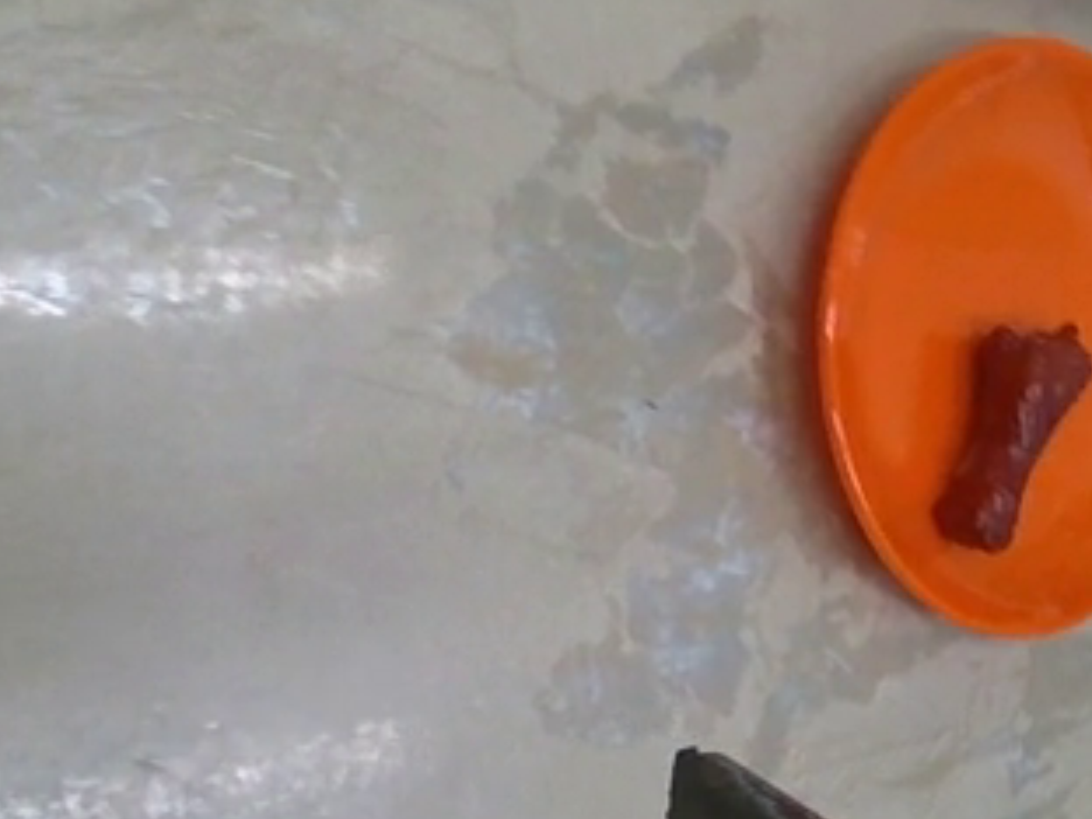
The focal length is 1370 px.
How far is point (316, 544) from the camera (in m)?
0.28
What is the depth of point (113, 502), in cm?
25.7
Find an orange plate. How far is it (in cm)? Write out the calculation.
Position in the image: (1023, 194)
Edge pixels: (1020, 40), (1020, 635)
Size in pixels = 635 − 40 = 595 px
Physical size ≈ 15.0 cm
Depth = focal length × physical size / size in pixels = 1370 × 15.0 / 595 = 34.5 cm
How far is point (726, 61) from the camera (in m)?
0.32
